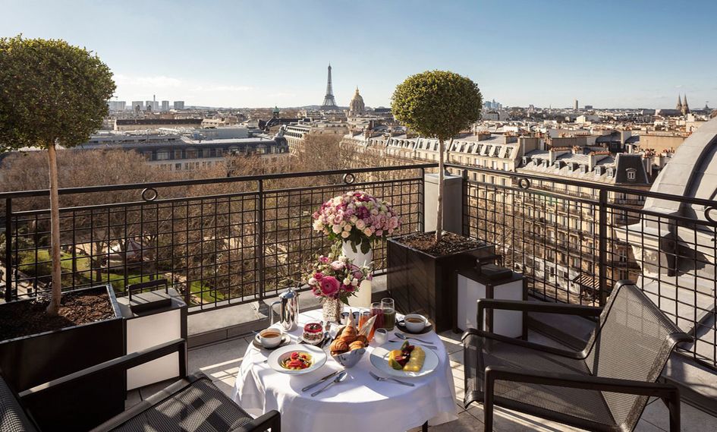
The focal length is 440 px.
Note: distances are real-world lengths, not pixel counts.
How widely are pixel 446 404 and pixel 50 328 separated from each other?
204cm

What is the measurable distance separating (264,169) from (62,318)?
26.5 metres

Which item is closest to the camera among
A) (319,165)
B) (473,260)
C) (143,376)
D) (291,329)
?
(291,329)

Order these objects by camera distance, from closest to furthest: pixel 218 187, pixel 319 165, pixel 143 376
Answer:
pixel 143 376
pixel 218 187
pixel 319 165

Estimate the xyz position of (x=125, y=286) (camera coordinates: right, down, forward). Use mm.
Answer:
(-1705, 516, 3195)

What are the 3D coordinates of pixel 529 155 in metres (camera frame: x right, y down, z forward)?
(16.26, -5.76, 41.41)

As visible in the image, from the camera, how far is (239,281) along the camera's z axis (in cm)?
1277

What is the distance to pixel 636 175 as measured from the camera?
28.1 metres

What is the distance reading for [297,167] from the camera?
31047 millimetres

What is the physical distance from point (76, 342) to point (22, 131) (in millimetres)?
1126

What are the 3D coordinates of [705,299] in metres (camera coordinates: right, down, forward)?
(3.09, 0.74, 3.89)

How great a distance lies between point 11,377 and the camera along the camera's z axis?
6.77 feet

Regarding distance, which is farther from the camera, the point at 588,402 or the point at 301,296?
the point at 301,296

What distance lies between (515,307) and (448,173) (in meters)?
2.54

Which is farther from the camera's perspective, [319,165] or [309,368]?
[319,165]

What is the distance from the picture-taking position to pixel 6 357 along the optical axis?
6.70ft

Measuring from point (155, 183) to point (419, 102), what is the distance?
7.09 feet

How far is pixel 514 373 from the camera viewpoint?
162cm

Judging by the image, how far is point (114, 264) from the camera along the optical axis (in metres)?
16.2

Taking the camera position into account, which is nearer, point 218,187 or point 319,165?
point 218,187

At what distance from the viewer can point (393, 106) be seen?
3885 millimetres

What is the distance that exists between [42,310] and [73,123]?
1084 mm

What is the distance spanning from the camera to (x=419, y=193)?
452cm
